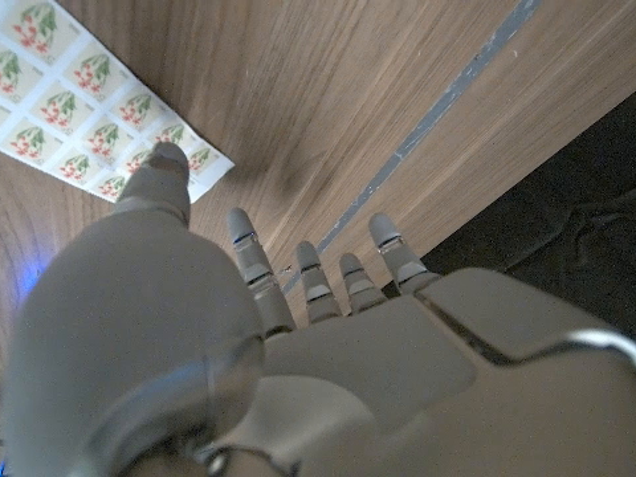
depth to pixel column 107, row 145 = 15.2 centimeters.
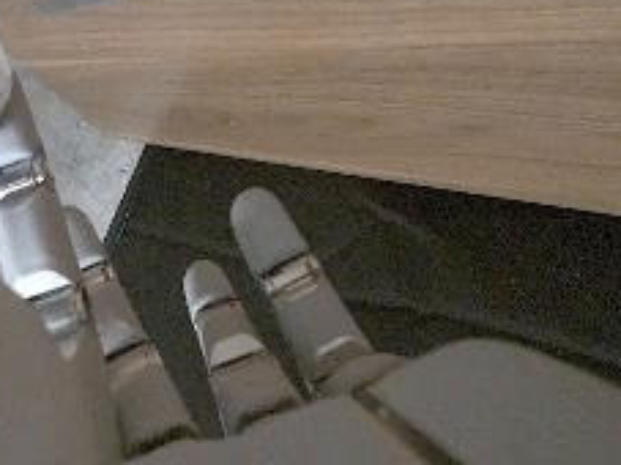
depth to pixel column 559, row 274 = 51.3 centimeters.
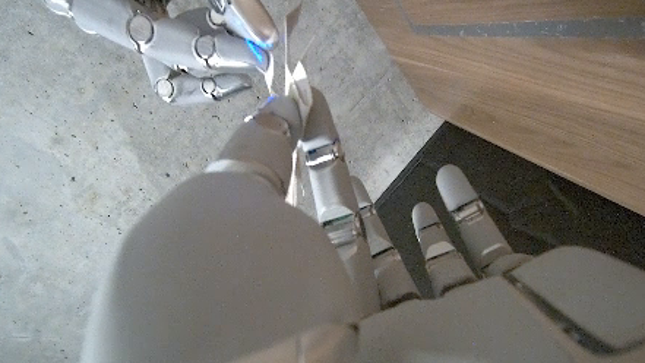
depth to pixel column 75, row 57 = 75.0 centimeters.
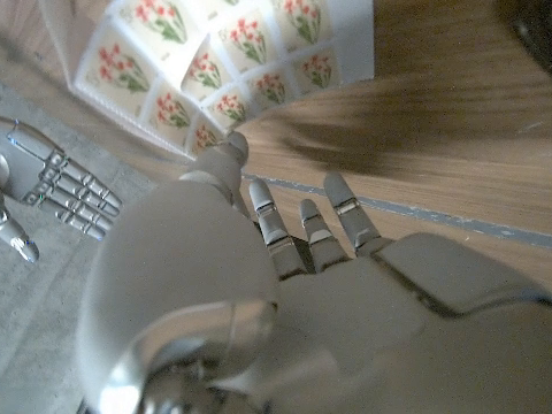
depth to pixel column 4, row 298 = 65.4 centimeters.
